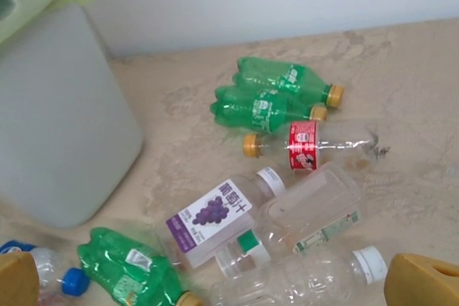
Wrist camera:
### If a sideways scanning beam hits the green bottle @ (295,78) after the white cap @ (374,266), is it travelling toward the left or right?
Left

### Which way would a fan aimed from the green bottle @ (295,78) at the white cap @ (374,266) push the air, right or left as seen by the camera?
Right

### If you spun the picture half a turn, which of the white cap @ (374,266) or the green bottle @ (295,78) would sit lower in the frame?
The green bottle

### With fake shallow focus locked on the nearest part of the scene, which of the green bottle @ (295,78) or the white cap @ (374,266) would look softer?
The green bottle

